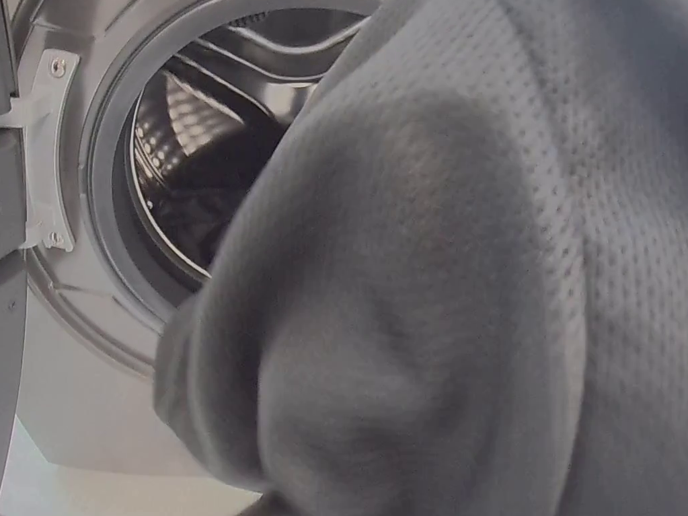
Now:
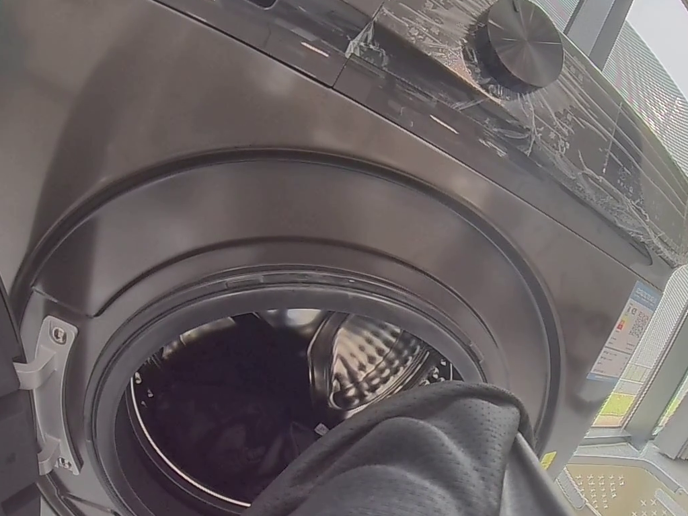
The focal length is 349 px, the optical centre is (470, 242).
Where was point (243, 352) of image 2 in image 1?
[244, 151]
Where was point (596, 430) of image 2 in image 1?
hidden
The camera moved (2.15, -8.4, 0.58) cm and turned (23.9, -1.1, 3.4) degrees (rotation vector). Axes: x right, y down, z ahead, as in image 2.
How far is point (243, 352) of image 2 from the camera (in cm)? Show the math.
Same point in image 1: (244, 151)
Lens distortion: too large to triangulate
Estimated depth ≈ 44.2 cm
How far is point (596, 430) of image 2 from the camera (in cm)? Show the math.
Same point in image 1: hidden, so can't triangulate
Estimated depth ≈ 160.4 cm
